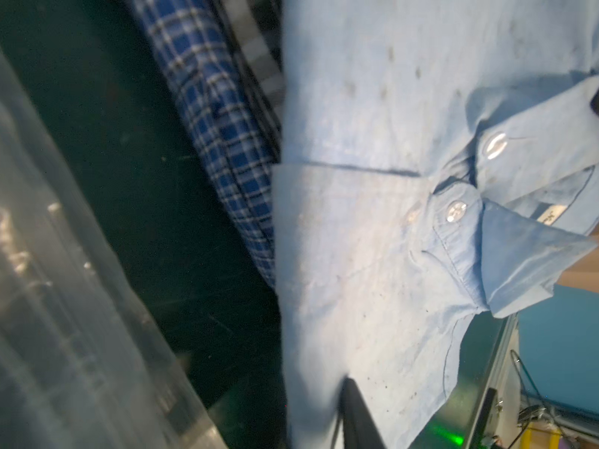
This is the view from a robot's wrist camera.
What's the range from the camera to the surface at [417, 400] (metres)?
0.162

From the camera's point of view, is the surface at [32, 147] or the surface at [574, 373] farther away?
surface at [574, 373]

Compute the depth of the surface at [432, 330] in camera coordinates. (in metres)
0.156

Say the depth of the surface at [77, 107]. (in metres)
0.066

